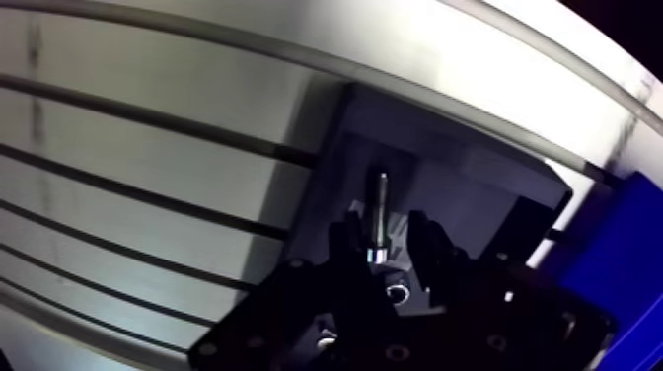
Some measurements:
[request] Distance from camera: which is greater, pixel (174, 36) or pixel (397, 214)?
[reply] Pixel (397, 214)
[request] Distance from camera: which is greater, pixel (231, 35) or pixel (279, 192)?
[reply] Pixel (279, 192)
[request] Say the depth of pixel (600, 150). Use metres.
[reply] 0.180 m
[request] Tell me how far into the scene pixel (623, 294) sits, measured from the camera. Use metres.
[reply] 0.168 m
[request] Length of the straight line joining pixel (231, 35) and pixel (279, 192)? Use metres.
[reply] 0.085 m
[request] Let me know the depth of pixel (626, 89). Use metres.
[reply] 0.159 m
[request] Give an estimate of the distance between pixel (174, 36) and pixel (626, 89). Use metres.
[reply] 0.246 m
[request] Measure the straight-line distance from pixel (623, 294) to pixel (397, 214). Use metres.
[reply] 0.156 m
